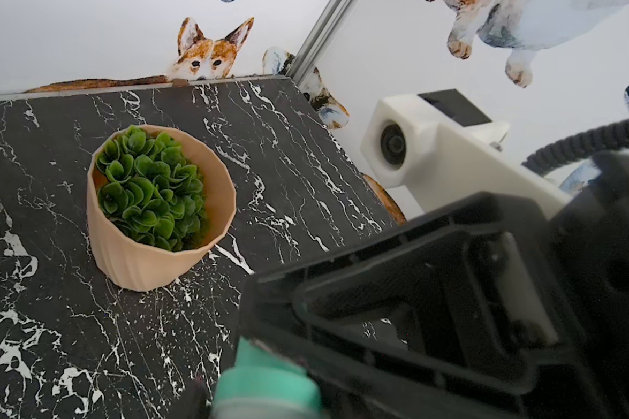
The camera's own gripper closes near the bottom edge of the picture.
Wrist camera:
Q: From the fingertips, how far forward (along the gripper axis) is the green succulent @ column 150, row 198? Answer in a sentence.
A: Moving straight along its axis, the tool tip reaches the level of the green succulent @ column 150, row 198 after 221 millimetres.
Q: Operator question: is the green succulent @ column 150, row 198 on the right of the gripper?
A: No
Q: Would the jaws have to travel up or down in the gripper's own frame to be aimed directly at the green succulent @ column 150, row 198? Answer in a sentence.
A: In the end effector's frame, pointing straight at the green succulent @ column 150, row 198 requires the gripper to move down.
